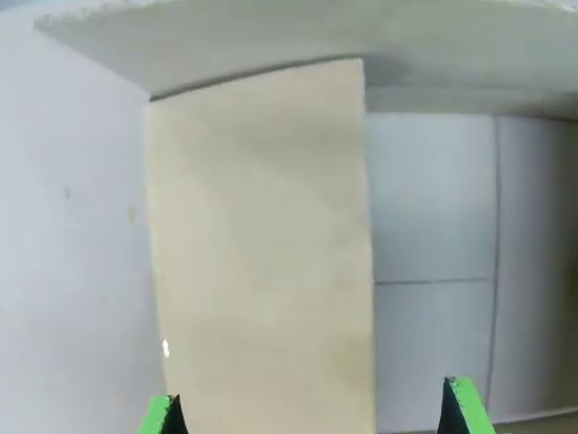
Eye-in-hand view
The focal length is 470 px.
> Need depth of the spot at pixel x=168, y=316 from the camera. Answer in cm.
Maybe 24.1 centimetres.
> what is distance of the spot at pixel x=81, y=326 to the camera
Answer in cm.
It's about 35.2 centimetres away.
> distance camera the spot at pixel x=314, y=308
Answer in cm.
Looks like 19.3 centimetres.
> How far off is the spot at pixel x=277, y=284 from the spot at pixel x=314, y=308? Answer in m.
About 0.020 metres.
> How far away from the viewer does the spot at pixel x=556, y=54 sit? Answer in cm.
The camera is 16.1 centimetres from the spot at pixel x=556, y=54.
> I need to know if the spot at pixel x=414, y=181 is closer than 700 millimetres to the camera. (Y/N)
Y
